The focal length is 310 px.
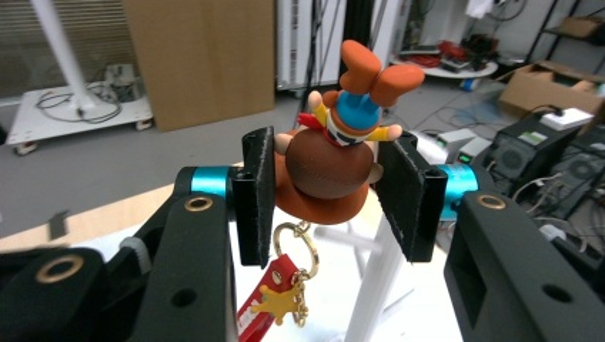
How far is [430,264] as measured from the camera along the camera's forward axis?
393 millimetres

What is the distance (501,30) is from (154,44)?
2.780m

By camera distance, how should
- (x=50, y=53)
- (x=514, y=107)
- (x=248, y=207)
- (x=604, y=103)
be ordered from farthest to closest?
(x=514, y=107)
(x=50, y=53)
(x=604, y=103)
(x=248, y=207)

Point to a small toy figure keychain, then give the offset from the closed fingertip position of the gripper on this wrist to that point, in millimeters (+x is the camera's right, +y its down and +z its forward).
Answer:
(328, 160), offset (0, -10, -11)

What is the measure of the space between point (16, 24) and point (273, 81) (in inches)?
56.84

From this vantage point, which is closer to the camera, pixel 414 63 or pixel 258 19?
pixel 258 19

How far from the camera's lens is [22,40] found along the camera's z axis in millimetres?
1764

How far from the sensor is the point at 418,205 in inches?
3.33

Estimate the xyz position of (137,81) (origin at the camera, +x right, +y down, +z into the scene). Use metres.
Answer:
(-1.035, -0.560, 1.944)

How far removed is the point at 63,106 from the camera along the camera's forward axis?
1847mm

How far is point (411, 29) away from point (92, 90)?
2465 mm

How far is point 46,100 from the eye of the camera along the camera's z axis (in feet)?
6.232

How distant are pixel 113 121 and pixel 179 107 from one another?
35.9 centimetres

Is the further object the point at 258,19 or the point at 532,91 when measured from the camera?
the point at 532,91

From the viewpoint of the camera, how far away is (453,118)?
2.090 metres

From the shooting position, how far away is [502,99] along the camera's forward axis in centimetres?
213.3

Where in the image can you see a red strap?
(276,275)

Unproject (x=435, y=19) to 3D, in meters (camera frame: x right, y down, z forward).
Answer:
(1.105, -1.252, 2.544)

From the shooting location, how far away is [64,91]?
1.971 m
